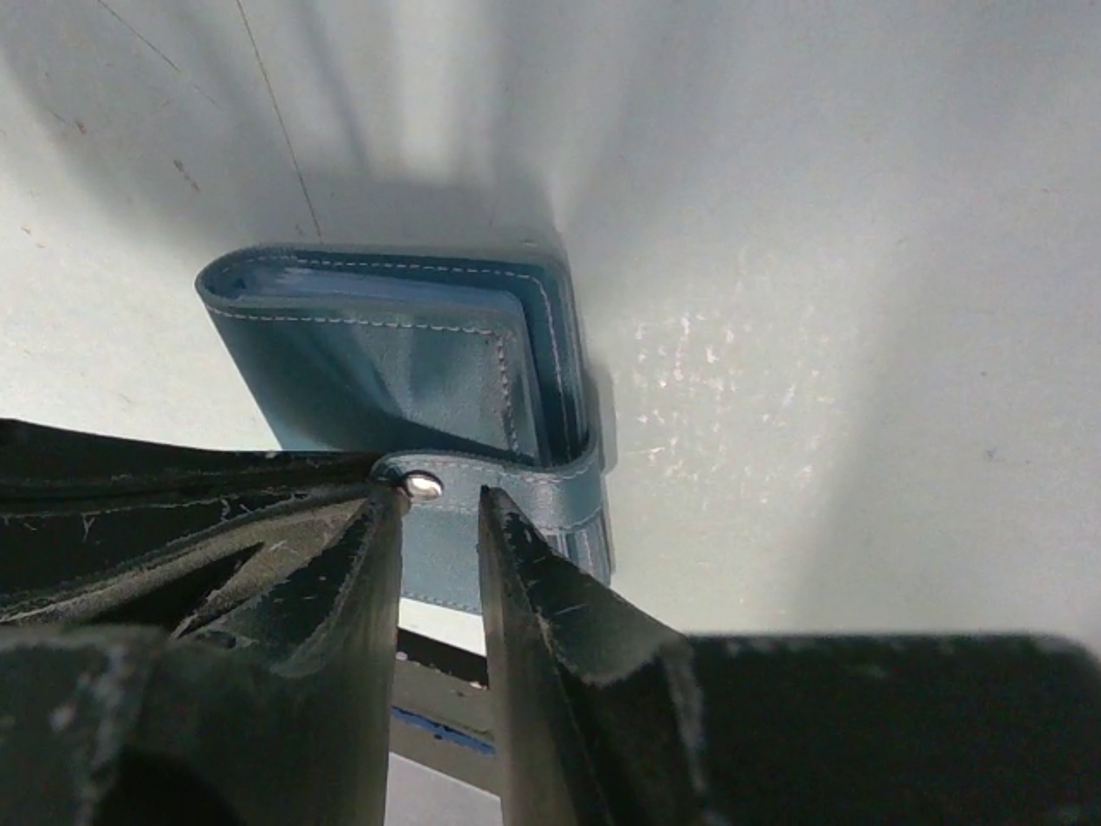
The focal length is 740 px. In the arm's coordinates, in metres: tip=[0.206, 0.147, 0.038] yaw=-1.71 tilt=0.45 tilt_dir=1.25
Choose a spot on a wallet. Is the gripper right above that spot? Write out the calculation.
Wallet: pixel (406, 353)
Spot straight below the gripper: (459, 466)
Gap right in the image ≈ -0.012 m
Gap up in the image ≈ 0.026 m
Image right, in the arm's axes = (cos(yaw), sin(yaw)) = (cos(-1.71), sin(-1.71)) = (-0.139, -0.990)
Image up, in the arm's axes = (-sin(yaw), cos(yaw)) = (0.990, -0.139)
Move = gap right × image right + gap up × image up = -0.012 × (-0.139, -0.990) + 0.026 × (0.990, -0.139) = (0.027, 0.008) m
New position = tip + move = (0.206, 0.147) + (0.027, 0.008) = (0.233, 0.155) m
Length of the move = √(0.027² + 0.008²) = 0.028 m
Lined up (within 0.02 m)? 0.028 ≥ 0.02, so no
